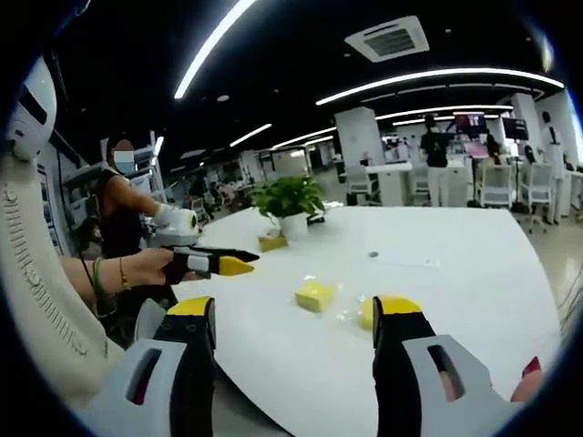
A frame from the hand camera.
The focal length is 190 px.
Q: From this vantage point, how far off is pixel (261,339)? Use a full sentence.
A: In this image, the depth of pixel (261,339) is roughly 39.6 cm.
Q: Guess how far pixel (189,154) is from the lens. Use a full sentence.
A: The picture puts pixel (189,154) at a depth of 524.9 cm.
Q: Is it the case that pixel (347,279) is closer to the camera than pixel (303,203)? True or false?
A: true
